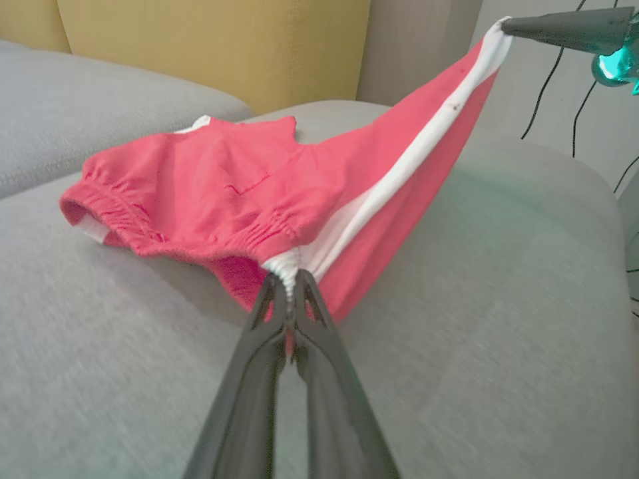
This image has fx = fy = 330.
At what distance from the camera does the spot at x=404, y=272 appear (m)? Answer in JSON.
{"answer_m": 0.214}
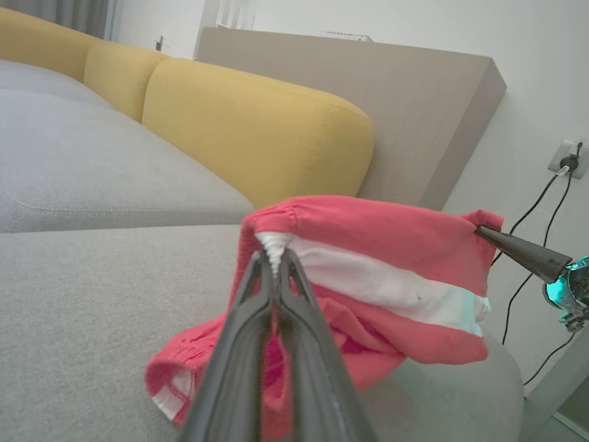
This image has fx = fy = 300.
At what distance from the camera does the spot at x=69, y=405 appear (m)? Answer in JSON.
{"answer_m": 0.163}
